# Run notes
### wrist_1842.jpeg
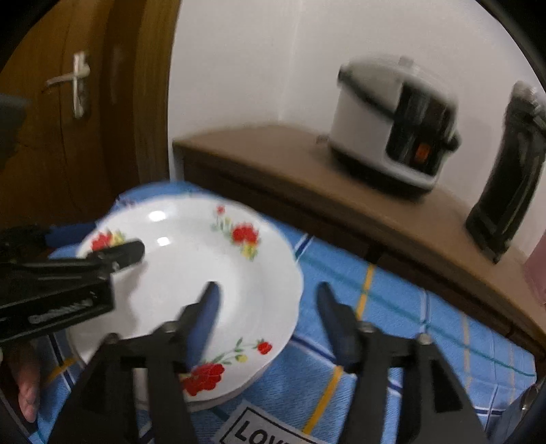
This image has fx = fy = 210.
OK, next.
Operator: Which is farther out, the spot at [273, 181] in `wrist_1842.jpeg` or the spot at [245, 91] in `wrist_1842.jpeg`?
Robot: the spot at [245, 91] in `wrist_1842.jpeg`
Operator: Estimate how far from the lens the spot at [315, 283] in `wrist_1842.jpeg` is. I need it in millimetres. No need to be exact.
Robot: 195 mm
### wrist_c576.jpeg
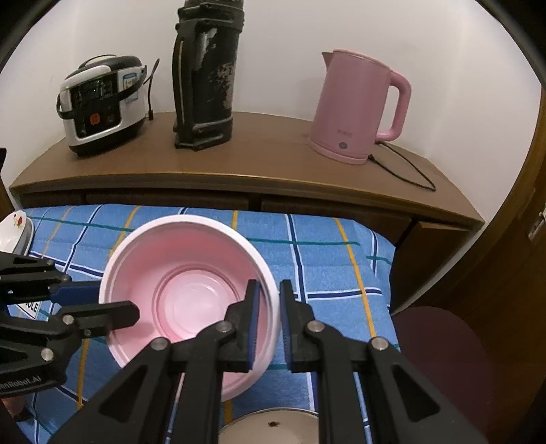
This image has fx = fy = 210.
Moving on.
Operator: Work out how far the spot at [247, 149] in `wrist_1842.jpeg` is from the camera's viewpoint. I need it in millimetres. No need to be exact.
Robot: 342 mm
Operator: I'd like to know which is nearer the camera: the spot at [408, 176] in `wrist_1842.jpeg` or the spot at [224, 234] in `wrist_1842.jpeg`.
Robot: the spot at [224, 234] in `wrist_1842.jpeg`
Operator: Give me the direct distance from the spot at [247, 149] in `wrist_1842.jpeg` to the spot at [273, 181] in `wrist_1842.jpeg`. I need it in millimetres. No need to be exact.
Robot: 112 mm
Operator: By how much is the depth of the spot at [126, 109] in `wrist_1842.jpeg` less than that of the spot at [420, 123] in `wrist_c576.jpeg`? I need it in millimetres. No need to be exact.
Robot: 325 mm
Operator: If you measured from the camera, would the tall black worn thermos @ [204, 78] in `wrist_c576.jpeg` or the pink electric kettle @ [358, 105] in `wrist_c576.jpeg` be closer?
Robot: the tall black worn thermos
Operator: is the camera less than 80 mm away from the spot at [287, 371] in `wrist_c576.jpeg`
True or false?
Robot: false
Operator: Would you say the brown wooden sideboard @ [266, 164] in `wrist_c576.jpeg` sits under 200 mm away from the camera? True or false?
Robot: false
